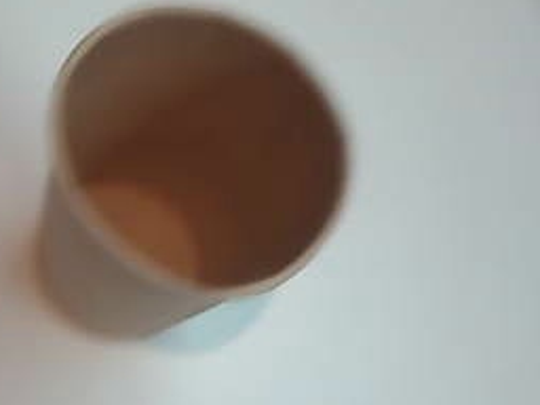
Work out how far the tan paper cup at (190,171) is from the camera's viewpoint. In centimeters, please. 29.7 centimeters.
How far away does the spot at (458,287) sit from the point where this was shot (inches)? 13.7 inches.
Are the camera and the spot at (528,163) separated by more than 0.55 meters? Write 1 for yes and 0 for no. 0
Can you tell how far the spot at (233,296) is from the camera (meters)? 0.212 meters.
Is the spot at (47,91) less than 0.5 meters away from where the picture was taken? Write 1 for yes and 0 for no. 1
